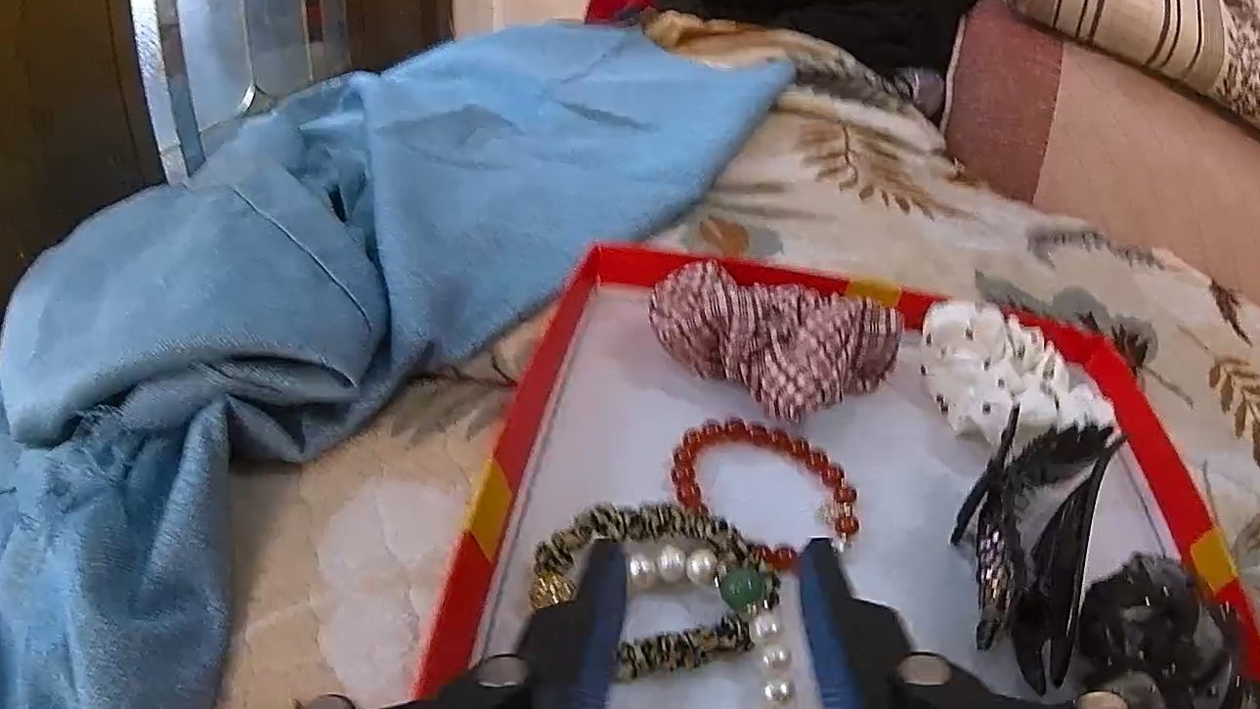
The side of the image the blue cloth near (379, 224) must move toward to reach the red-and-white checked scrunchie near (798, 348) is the right.
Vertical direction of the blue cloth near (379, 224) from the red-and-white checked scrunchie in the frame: up
